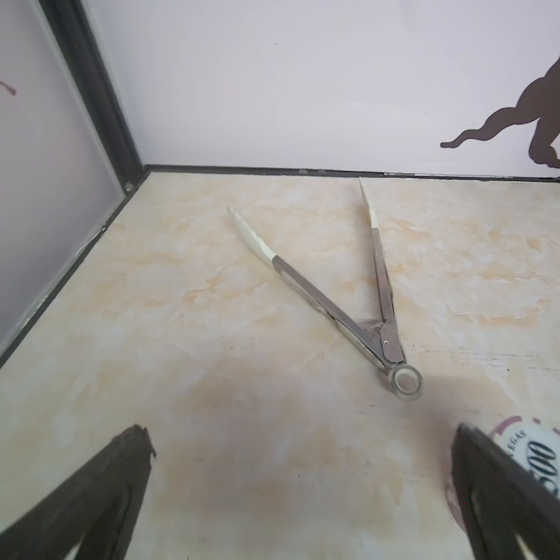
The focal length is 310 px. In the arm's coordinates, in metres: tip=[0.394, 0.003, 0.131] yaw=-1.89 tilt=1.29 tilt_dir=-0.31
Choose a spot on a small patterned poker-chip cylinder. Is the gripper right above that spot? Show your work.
Small patterned poker-chip cylinder: pixel (541, 465)
Going straight down, the gripper lands at: (300, 530)
Gap right in the picture ~ 0.104 m
Gap up in the picture ~ 0.008 m
Picture right, in the arm's axes = (cos(yaw), sin(yaw)) = (cos(-1.89), sin(-1.89)) = (-0.314, -0.949)
Picture up, in the arm's axes = (-sin(yaw), cos(yaw)) = (0.949, -0.314)
Move = gap right * picture right + gap up * picture up = 0.104 * (-0.314, -0.949) + 0.008 * (0.949, -0.314) = (-0.025, -0.101) m
New position = tip + move = (0.394, 0.003) + (-0.025, -0.101) = (0.369, -0.098) m
Length of the move = sqrt((-0.025)**2 + (-0.101)**2) = 0.104 m
Lined up (within 0.02 m)? 0.104 >= 0.02, so no
